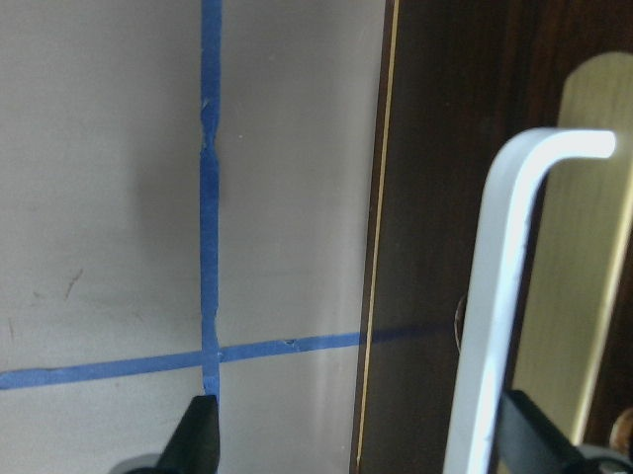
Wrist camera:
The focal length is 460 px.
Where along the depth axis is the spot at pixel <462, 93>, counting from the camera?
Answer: 8 inches.
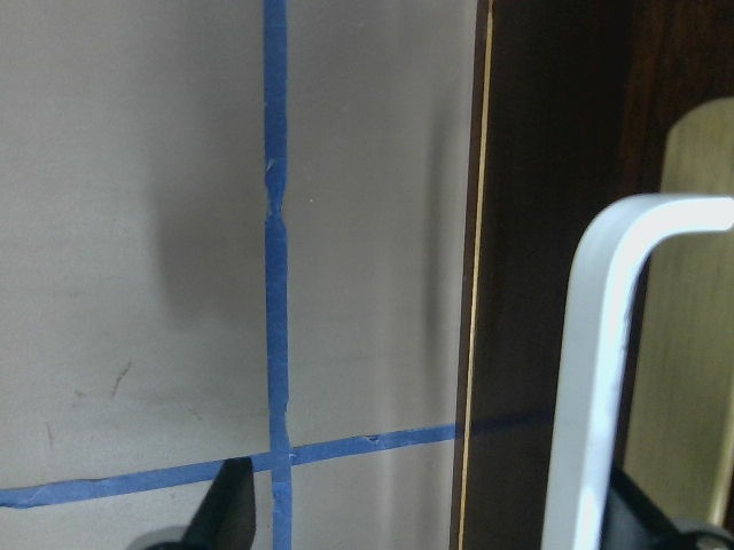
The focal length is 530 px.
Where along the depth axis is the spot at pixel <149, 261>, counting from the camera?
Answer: 9 inches.
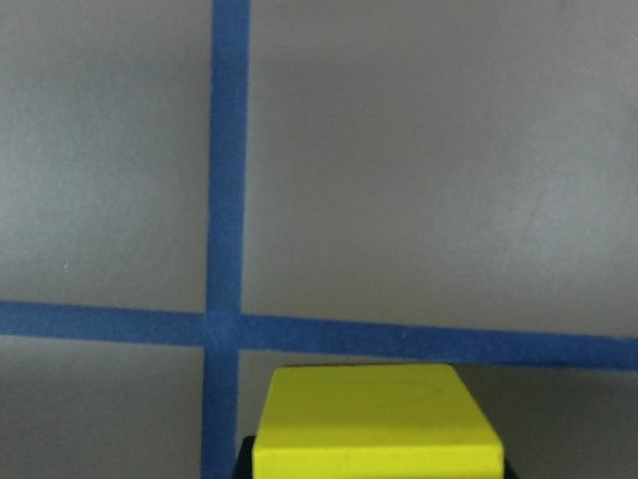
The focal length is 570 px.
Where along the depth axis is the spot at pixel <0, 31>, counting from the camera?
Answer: 6 inches.
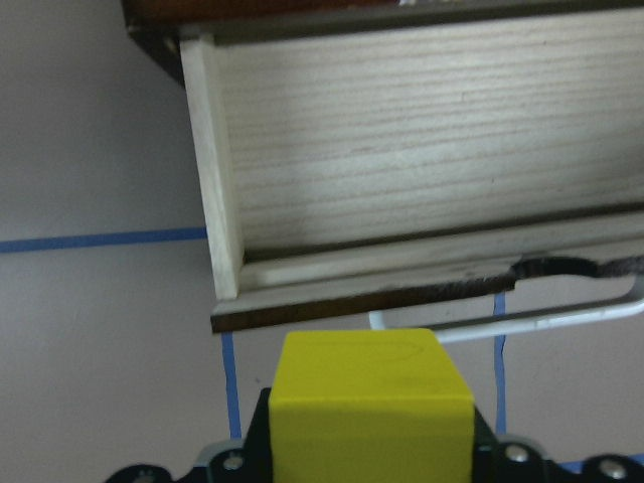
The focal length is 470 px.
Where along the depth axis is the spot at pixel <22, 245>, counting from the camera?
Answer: 15 inches.
